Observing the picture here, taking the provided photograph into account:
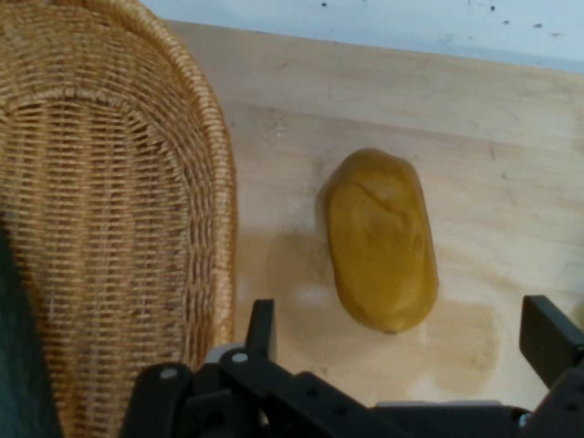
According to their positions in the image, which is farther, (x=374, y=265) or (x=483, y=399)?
(x=483, y=399)

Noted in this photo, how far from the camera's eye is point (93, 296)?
12.77 inches

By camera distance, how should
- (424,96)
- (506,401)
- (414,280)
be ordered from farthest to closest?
(424,96) > (506,401) > (414,280)

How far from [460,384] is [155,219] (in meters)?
0.192

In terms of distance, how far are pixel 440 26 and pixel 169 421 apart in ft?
0.988

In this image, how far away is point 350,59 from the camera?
0.328 metres

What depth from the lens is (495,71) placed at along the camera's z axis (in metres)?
0.313

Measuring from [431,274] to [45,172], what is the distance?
239mm

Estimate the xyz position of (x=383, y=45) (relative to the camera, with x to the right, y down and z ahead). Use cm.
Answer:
(5.6, -10.7, 34.3)

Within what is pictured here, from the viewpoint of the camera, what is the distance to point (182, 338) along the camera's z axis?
1.016 feet

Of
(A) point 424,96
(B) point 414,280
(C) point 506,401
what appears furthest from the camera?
(A) point 424,96

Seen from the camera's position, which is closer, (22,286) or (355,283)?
(355,283)

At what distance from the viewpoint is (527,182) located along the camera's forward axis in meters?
0.300

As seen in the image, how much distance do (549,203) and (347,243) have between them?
121mm

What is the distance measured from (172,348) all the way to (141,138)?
0.127m

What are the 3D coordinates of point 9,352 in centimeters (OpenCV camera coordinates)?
(-14.1, 6.7, 27.8)

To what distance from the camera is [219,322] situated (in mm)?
237

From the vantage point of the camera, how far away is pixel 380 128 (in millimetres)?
319

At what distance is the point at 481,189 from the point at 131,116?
0.209m

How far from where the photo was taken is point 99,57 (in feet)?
1.098

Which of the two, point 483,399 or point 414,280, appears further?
point 483,399

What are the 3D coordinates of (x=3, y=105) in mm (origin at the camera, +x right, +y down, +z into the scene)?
(-182, -71, 351)

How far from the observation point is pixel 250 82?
33.7 centimetres
